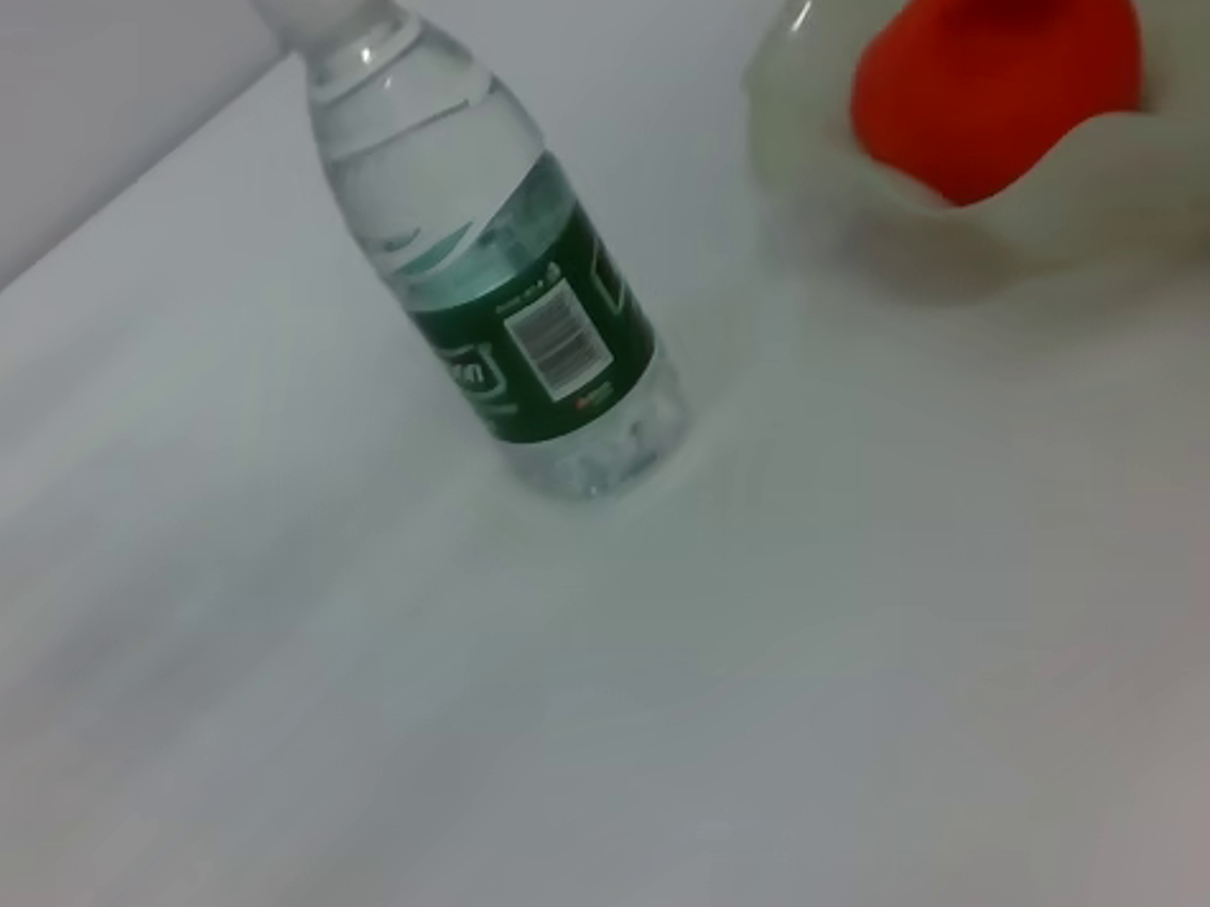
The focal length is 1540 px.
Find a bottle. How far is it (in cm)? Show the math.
Pixel: (452, 192)
Edges: (369, 259), (550, 155)
Apparent span = sqrt((550 - 369)^2 + (259 - 155)^2) = 209 px
Real span: about 5.8 cm
Distance = focal length * real span / apparent span = 1540 * 5.8 / 209 = 42.7 cm
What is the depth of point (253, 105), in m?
0.913
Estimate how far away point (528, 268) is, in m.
0.421
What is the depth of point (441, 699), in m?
0.436
